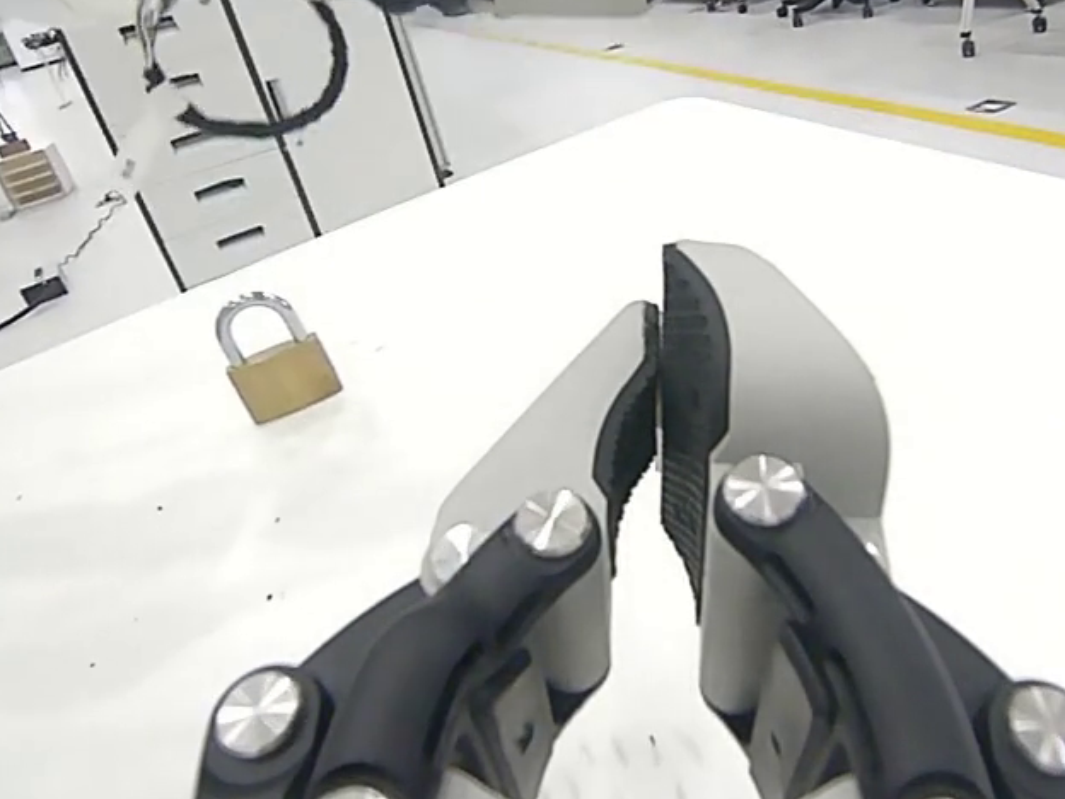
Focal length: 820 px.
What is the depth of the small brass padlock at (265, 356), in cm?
39.6
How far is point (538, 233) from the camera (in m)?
0.535
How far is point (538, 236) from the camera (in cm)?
53.0
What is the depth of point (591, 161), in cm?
63.3
